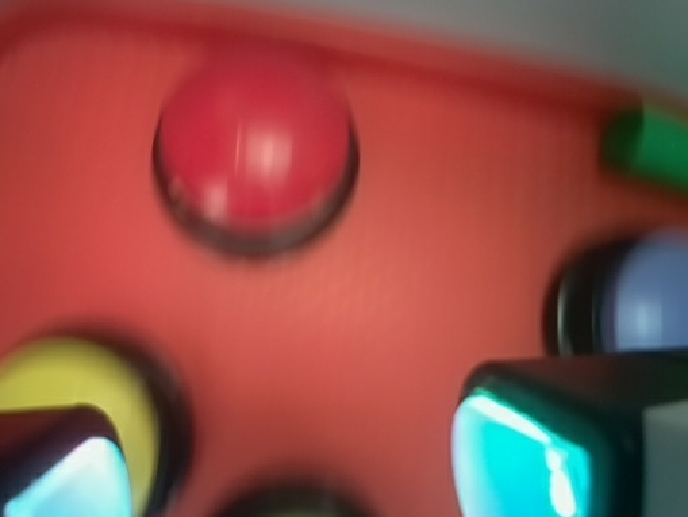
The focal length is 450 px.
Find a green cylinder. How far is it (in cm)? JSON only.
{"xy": [652, 145], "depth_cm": 18.6}
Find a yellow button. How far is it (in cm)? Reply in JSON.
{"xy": [64, 371], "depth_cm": 14.9}
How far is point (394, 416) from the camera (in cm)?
18.8
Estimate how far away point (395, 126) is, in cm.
20.4
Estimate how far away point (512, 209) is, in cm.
20.3
